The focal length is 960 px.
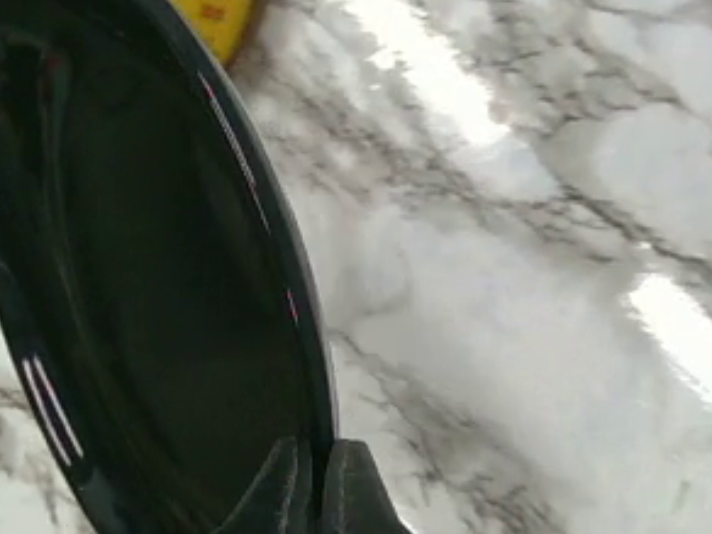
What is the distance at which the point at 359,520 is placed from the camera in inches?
4.20

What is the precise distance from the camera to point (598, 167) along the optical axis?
1.214ft

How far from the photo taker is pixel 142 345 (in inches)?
7.91

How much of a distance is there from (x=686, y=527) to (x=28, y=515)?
0.905 feet

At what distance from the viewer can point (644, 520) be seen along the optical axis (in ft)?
1.190

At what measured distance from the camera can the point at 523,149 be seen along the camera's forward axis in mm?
376

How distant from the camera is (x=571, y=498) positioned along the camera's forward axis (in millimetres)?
368

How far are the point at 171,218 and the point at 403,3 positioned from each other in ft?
0.761

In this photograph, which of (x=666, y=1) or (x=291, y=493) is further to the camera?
(x=666, y=1)

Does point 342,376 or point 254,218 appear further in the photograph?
point 342,376

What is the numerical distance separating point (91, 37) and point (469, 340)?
23.1 cm

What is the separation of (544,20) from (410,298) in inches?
4.69

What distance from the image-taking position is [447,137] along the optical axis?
382mm

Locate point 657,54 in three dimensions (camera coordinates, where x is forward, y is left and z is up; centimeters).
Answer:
(36.7, -11.4, 8.0)

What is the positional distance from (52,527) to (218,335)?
10.68 inches

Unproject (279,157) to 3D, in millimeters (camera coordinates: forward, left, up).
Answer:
(395, 31, 44)

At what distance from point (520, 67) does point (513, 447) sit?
0.487 ft

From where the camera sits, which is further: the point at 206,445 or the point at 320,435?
the point at 206,445

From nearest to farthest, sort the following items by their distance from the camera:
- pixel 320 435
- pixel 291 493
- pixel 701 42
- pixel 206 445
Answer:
pixel 291 493
pixel 320 435
pixel 206 445
pixel 701 42

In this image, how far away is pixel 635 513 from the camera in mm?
363

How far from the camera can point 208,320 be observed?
0.602 feet

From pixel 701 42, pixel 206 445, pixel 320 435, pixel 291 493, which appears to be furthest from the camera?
pixel 701 42

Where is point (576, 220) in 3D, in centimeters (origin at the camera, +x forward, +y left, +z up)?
(37.1, -8.5, 1.8)
